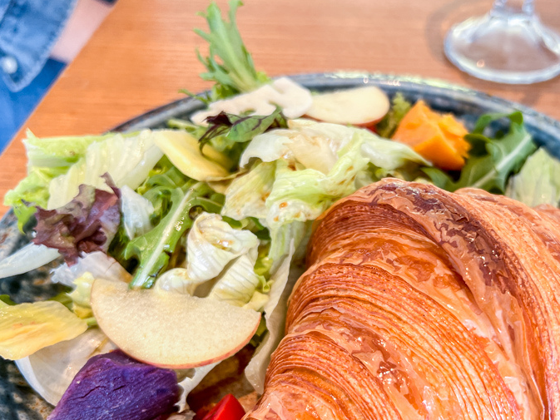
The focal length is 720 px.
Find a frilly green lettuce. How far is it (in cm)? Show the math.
Location: (110, 161)
Endpoints: (42, 206), (155, 144)
Span in pixels = √((155 - 42)² + (206 - 144)²) = 129 px
Actual span ≈ 5.3 cm
Depth = focal length · actual span / span in pixels = 720 · 5.3 / 129 = 29.6 cm
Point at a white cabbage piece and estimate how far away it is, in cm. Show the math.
Location: (326, 145)
Endpoints: (251, 142), (428, 162)
Span in pixels = √((428 - 251)² + (162 - 142)²) = 178 px
Actual span ≈ 7.3 cm
Depth = focal length · actual span / span in pixels = 720 · 7.3 / 178 = 29.5 cm
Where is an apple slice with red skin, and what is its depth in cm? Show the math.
Location: (170, 325)
Endpoints: (92, 310), (250, 338)
Span in pixels = √((250 - 92)² + (338 - 310)²) = 160 px
Actual span ≈ 5.8 cm
Depth = focal length · actual span / span in pixels = 720 · 5.8 / 160 = 26.1 cm
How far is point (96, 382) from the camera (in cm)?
23.9
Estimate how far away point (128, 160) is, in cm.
29.5
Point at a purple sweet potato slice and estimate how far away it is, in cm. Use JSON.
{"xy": [111, 402], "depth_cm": 24.1}
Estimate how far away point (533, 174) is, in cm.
32.7
